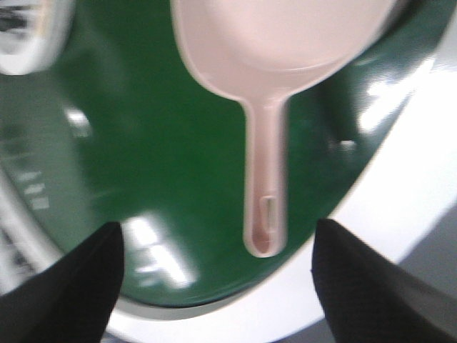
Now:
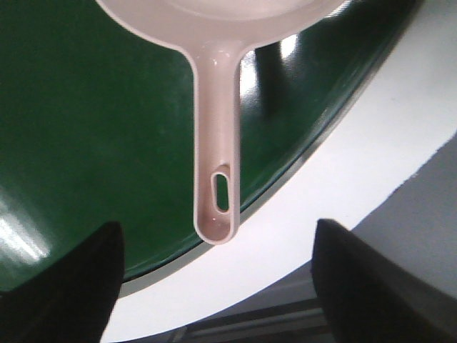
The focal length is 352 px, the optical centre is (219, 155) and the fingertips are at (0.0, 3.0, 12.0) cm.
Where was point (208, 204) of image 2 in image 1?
[261, 223]
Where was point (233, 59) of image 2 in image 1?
[279, 104]
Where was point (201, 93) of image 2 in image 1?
[257, 133]
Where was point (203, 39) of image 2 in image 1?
[260, 90]
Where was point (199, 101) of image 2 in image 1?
[255, 139]
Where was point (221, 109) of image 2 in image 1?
[271, 144]
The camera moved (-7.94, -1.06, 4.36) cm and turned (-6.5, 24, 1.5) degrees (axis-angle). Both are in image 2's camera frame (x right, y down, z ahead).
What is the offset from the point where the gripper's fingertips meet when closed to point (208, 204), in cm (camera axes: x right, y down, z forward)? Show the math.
In image 1: (261, 223)
Lens distortion: small
With the camera's turn undone = (261, 223) rotated by (6.5, -24, -1.5) degrees = (112, 184)
Parallax in x = 112 - 208 = -96 px
Pixels from centre = 112 - 219 = -107 px
Depth = (focal length * move right - pixels from centre * move ahead) / parallax = (352 * (-7.94) - (-107) * 4.36) / (-96) = (-2794.88 - (-466.52)) / (-96) = -2328.36 / (-96) = 24.3 cm
Right of the camera = (x - centre x) * depth / focal length = (208 - 219) * 24.3 / 352 = -0.8 cm
Down from the camera = (y - centre y) * depth / focal length = (204 - 155) * 24.3 / 352 = 3.4 cm
Offset = (right, down, depth) - fingertips = (-0.8, 3.4, 24.3) - (0.0, 3.0, 12.0) = (-0.8, 0.4, 12.3) cm
Between the fingers? no
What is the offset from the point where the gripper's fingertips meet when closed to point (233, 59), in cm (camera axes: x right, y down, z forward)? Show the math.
In image 1: (279, 104)
Lens distortion: small
With the camera's turn undone = (279, 104) rotated by (6.5, -24, -1.5) degrees = (127, 61)
Parallax in x = 127 - 233 = -106 px
Pixels from centre = 127 - 219 = -92 px
Depth = (focal length * move right - pixels from centre * move ahead) / parallax = (352 * (-7.94) - (-92) * 4.36) / (-106) = (-2794.88 - (-401.12)) / (-106) = -2393.76 / (-106) = 22.6 cm
Right of the camera = (x - centre x) * depth / focal length = (233 - 219) * 22.6 / 352 = 0.9 cm
Down from the camera = (y - centre y) * depth / focal length = (59 - 155) * 22.6 / 352 = -6.2 cm
Offset = (right, down, depth) - fingertips = (0.9, -6.2, 22.6) - (0.0, 3.0, 12.0) = (0.9, -9.2, 10.6) cm
Between the fingers? no
